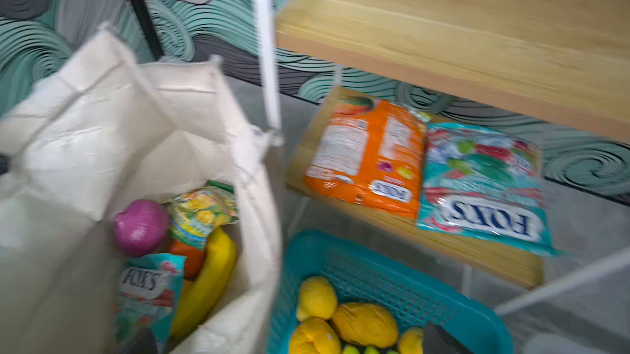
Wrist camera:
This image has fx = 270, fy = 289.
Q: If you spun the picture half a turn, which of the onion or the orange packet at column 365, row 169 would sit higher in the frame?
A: The onion
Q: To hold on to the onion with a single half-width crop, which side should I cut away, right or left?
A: Right
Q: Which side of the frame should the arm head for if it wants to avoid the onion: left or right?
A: Right
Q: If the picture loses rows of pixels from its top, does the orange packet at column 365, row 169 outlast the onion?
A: No
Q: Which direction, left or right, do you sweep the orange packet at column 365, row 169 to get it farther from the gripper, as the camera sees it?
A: Right
